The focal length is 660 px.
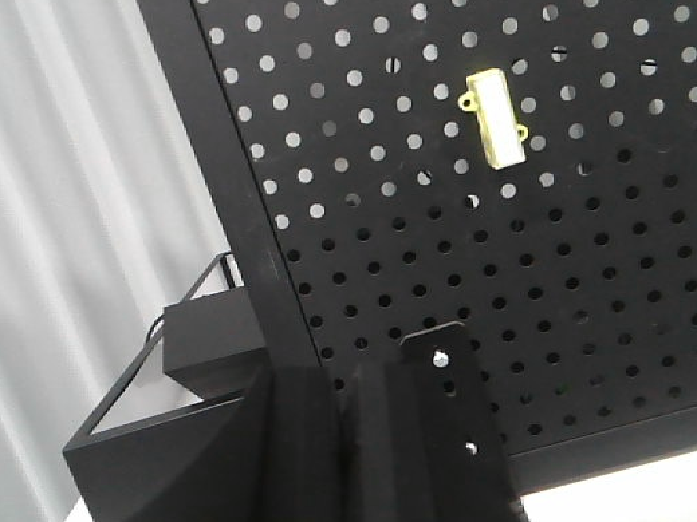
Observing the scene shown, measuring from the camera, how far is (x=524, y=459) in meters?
0.310

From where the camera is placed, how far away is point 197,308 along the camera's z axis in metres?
0.375

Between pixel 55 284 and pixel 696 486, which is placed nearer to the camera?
pixel 696 486

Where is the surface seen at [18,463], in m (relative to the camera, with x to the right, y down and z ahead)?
(-0.540, 0.332, 1.098)

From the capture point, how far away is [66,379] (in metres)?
1.073

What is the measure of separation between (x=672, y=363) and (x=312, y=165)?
0.179 m

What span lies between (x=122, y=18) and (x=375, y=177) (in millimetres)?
848

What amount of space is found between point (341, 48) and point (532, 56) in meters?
0.076

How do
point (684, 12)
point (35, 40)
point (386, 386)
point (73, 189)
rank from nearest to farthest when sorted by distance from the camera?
point (386, 386) → point (684, 12) → point (35, 40) → point (73, 189)

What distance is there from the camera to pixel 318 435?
8.9 centimetres

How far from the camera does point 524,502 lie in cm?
31.4

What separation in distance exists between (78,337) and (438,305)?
876 millimetres

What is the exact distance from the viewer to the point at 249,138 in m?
0.270

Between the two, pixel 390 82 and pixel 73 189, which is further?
pixel 73 189

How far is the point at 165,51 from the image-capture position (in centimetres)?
26.2

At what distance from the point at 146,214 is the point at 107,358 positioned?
243 millimetres

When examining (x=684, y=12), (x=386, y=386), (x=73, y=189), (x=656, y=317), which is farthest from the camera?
(x=73, y=189)

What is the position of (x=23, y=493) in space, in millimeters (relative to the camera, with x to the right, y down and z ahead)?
(-539, 386, 1116)

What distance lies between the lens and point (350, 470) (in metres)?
0.085

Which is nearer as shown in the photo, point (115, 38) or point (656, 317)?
point (656, 317)

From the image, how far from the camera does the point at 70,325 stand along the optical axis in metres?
1.027

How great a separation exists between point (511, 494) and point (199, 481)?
0.265 meters

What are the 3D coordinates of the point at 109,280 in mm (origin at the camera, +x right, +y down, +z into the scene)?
(-383, 31, 1063)
